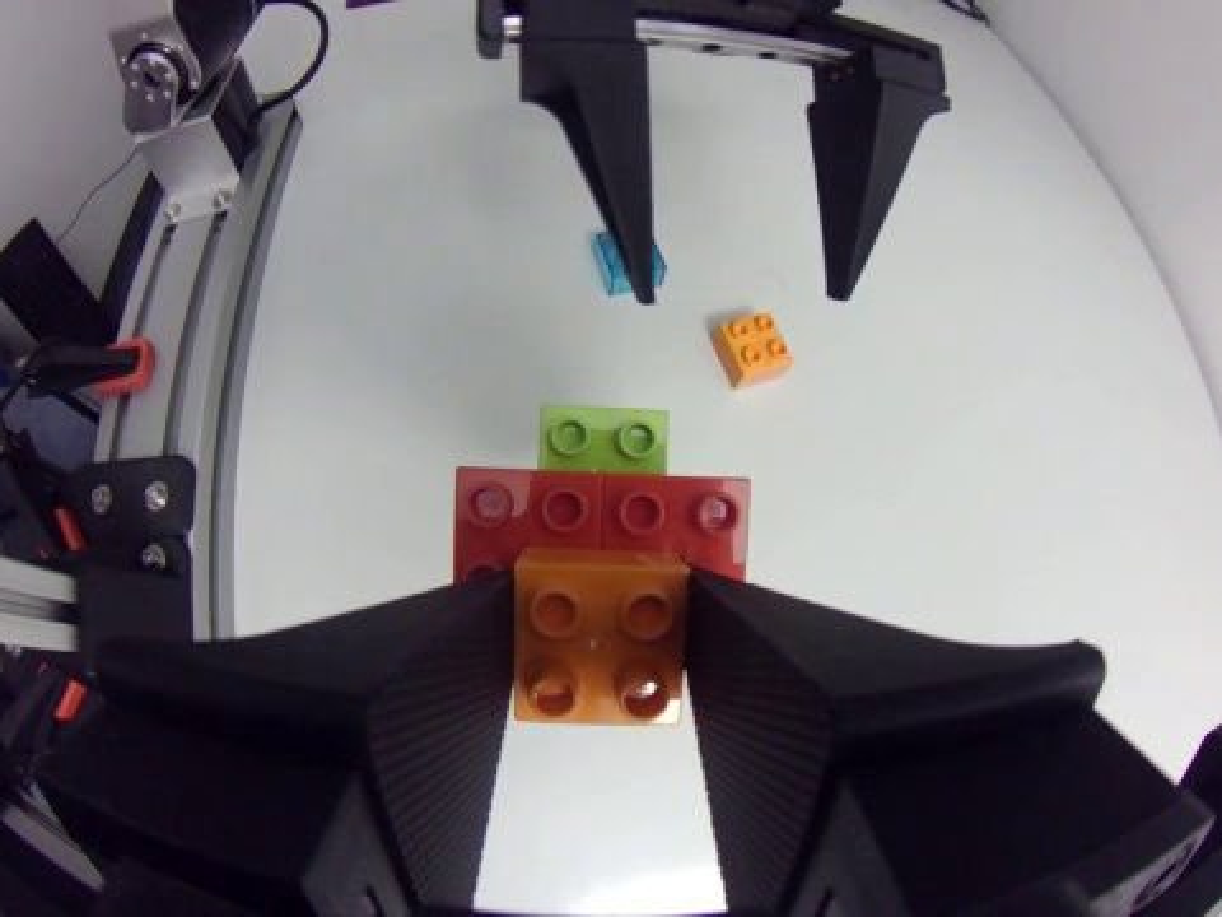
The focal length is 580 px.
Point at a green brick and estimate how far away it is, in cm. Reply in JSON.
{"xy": [602, 436], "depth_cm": 14.4}
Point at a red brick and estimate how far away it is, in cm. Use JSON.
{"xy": [589, 518], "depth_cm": 12.2}
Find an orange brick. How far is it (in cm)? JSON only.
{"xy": [602, 653], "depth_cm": 10.1}
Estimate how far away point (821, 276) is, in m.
0.340
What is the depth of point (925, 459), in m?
0.302
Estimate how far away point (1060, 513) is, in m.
0.300
